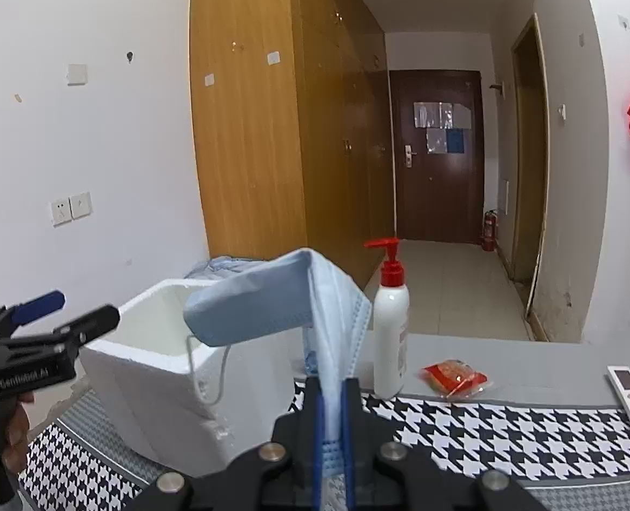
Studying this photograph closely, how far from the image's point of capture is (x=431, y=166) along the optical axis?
3526 millimetres

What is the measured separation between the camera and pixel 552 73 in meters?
1.278

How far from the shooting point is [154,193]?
1.366 metres

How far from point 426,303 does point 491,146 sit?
86.39 inches

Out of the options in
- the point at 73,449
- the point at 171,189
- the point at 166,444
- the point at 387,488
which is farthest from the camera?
the point at 171,189

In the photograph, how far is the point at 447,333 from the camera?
1.860 m

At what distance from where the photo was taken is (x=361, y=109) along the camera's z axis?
2334 mm

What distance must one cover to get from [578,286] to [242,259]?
5.348ft

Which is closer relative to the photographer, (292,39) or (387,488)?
(387,488)

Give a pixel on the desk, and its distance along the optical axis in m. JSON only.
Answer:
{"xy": [493, 355], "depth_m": 0.439}

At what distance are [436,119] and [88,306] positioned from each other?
3.623 meters

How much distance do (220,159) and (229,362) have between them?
1.469 metres

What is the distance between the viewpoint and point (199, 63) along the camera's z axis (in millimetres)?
1428

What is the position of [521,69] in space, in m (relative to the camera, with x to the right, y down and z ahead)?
(1.576, -1.556, 1.948)

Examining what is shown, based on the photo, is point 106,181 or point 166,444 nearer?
point 166,444

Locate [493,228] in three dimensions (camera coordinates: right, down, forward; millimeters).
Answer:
(1951, -347, 3264)

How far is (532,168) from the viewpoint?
7.102ft

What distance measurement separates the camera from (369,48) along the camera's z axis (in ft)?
8.333
